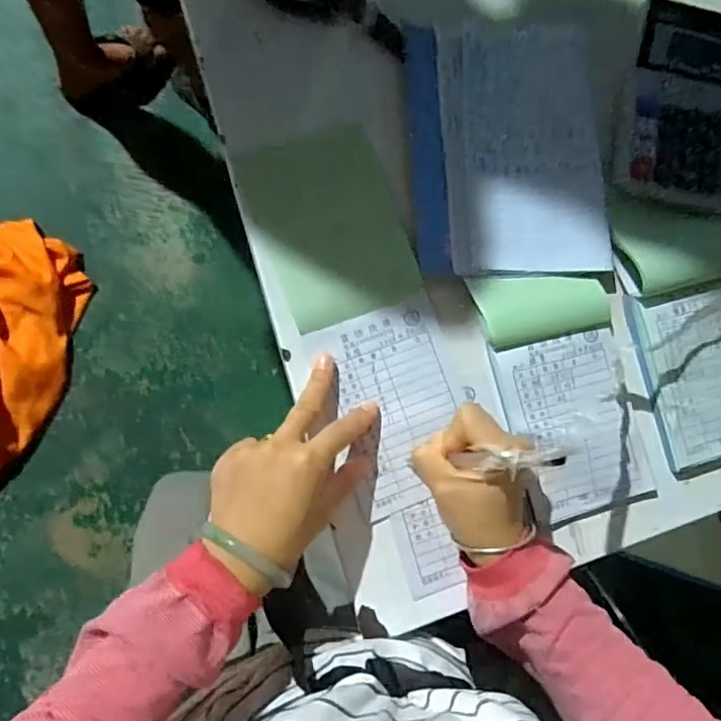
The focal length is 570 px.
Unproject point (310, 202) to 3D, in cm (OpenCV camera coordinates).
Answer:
(-3.8, -12.1, 43.5)

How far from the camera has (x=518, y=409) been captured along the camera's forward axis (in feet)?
1.434

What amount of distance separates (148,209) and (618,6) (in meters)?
1.036

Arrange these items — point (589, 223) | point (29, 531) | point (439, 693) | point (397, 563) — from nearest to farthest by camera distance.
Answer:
1. point (439, 693)
2. point (397, 563)
3. point (589, 223)
4. point (29, 531)

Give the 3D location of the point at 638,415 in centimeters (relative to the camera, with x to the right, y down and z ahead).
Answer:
(22.6, 4.5, 46.1)

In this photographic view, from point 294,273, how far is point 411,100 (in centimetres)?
16.9

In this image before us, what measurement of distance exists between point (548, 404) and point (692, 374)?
0.125 meters

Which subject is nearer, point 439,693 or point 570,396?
point 439,693

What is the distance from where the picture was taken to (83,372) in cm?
119.5

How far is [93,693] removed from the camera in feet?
0.992

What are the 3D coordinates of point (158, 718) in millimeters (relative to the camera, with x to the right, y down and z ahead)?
(-111, 196, 311)

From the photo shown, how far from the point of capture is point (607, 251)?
0.465 meters

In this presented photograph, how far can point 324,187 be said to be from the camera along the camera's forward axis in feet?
1.436

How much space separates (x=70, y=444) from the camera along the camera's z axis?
1178 mm

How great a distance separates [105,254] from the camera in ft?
3.953

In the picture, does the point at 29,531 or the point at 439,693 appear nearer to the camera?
the point at 439,693

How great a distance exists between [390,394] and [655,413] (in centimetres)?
22.1

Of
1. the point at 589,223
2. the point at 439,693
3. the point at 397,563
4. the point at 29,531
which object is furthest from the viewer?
the point at 29,531

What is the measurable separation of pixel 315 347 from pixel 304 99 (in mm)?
194

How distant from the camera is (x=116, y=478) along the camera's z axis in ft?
3.903

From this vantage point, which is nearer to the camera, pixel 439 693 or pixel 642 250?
pixel 439 693

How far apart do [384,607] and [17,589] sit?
3.456 feet

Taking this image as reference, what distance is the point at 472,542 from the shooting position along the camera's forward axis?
37.8 centimetres
